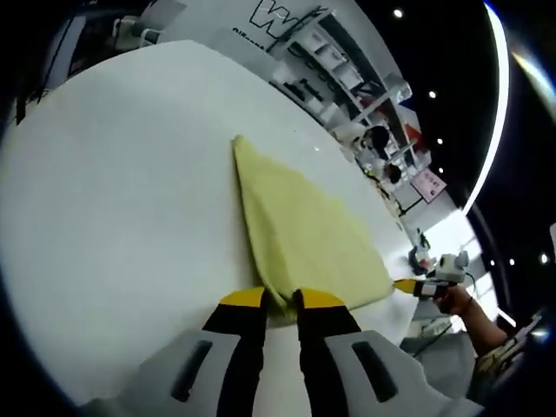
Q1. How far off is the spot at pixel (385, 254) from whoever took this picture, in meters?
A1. 0.464 meters

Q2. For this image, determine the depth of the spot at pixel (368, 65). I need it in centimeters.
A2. 172.2 centimeters

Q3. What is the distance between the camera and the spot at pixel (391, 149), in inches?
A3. 120.5 inches

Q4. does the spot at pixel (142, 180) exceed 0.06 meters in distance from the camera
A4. Yep

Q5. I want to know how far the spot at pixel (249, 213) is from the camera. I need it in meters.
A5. 0.163 meters

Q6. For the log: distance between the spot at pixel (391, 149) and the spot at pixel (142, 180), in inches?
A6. 153.4 inches

